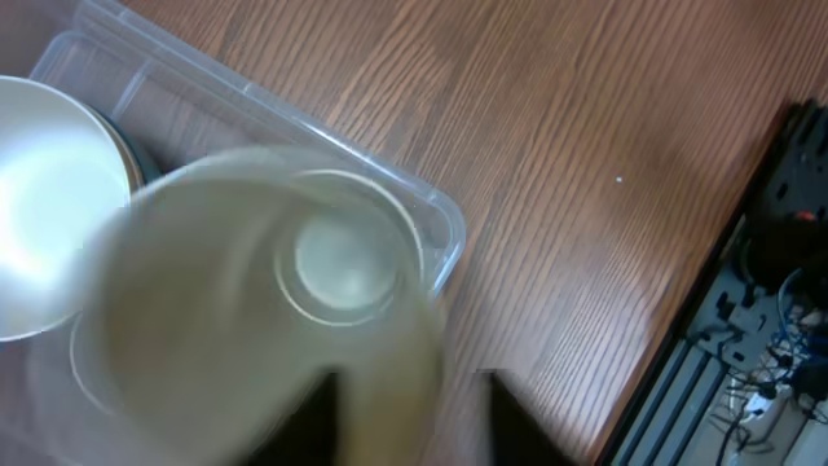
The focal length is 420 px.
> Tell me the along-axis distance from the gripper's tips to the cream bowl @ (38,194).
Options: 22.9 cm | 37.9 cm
22.9 cm
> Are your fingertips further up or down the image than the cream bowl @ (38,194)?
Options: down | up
down
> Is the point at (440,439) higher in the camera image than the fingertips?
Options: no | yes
no
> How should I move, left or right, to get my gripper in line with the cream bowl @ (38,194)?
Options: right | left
left
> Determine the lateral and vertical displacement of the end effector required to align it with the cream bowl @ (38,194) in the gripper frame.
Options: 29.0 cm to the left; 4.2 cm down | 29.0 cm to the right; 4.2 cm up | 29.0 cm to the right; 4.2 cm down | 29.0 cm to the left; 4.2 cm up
29.0 cm to the left; 4.2 cm down
